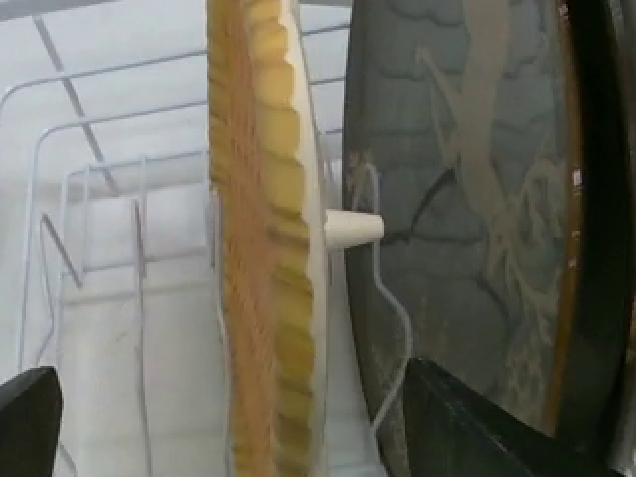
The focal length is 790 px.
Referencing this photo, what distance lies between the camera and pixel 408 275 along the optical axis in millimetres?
264

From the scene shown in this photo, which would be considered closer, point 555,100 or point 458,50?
point 555,100

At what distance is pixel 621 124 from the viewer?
5.62 inches

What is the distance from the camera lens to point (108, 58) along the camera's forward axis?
466 mm

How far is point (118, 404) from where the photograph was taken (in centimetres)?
34.1

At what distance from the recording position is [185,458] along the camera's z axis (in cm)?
32.5

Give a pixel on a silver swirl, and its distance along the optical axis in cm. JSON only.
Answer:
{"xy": [483, 159], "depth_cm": 20.6}

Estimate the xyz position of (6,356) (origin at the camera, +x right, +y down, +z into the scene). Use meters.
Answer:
(-0.147, 0.056, 0.359)

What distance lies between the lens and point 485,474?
0.329ft

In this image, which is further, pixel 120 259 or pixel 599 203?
pixel 120 259

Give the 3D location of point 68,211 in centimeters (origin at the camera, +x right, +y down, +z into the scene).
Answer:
(-13.1, -1.4, 40.5)

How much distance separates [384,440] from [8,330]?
0.623 ft

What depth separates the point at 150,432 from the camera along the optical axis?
33.3 cm

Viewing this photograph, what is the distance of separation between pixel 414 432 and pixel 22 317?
25.7 centimetres

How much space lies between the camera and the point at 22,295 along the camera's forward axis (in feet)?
1.18

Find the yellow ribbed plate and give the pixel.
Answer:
(265,358)

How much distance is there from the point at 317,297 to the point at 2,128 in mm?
363

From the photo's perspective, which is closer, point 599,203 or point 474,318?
point 599,203

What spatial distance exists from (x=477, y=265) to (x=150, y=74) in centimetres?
30.0
